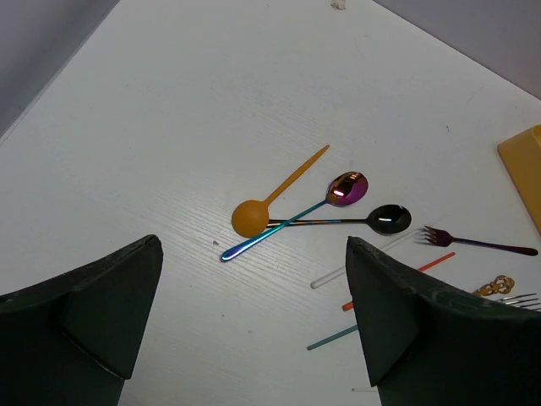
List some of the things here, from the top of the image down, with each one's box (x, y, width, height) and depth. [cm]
yellow box: [498, 125, 43, 108]; 49.9 cm
orange spoon: [232, 145, 98, 93]; 38.4 cm
iridescent metal spoon: [221, 172, 147, 89]; 41.4 cm
black spoon: [267, 205, 145, 29]; 42.3 cm
clear plastic stick: [310, 217, 132, 72]; 39.8 cm
dark purple fork: [424, 226, 114, 30]; 45.3 cm

